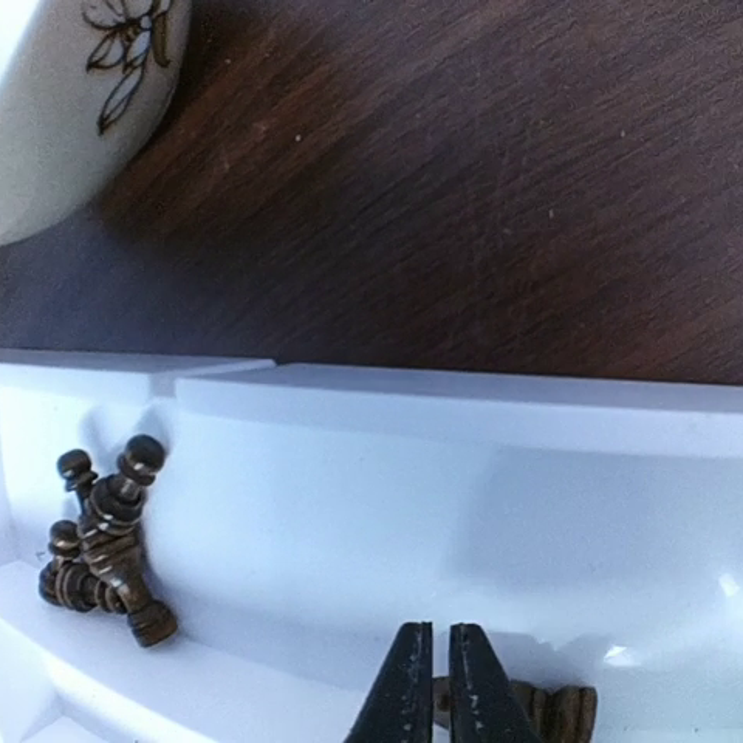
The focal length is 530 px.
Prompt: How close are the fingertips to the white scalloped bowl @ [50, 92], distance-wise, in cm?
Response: 12.7 centimeters

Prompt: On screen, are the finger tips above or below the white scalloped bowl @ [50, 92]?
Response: below

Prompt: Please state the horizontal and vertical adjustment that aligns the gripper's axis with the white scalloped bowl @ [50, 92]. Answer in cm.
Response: 6.9 centimeters left, 10.5 centimeters up

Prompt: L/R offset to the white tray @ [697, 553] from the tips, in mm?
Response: 53 millimeters right

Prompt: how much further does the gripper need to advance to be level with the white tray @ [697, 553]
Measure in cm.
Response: 0.8 centimeters

